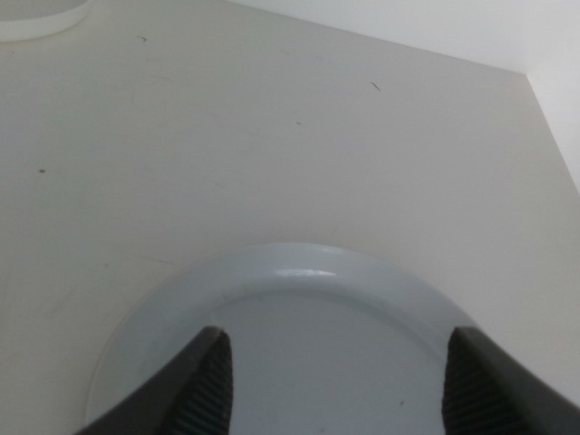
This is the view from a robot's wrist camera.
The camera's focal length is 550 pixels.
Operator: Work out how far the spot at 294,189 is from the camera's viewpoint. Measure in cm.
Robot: 36.8
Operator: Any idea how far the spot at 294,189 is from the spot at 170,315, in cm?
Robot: 14.1
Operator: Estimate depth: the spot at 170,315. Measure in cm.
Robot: 25.7
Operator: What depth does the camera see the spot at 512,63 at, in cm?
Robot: 59.5
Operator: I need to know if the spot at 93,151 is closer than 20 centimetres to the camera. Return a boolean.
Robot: false
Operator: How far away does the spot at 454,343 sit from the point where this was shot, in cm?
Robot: 10.9
